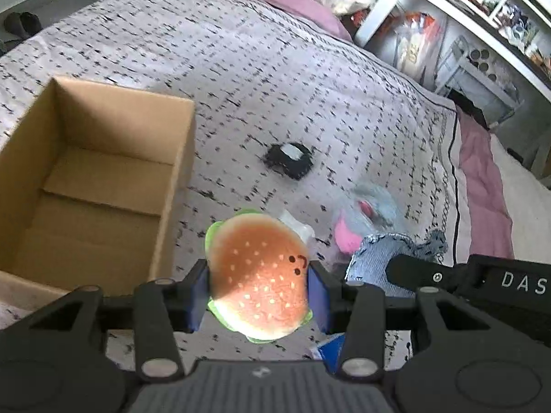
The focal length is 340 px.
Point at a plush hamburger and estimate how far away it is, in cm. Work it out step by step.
Position in the image: (257, 258)
Edges: (256, 213), (258, 340)
Span in pixels = sqrt((258 - 256)**2 + (340 - 213)**2) = 127 px
Actual span ~ 5.4 cm
Distance = focal length * actual span / span in pixels = 340 * 5.4 / 127 = 14.5 cm
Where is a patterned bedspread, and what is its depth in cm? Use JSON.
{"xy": [264, 78], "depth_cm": 52.9}
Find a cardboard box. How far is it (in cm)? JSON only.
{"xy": [79, 202], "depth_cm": 30.3}
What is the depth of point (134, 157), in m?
0.35
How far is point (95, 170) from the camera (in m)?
0.33
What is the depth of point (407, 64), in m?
0.98
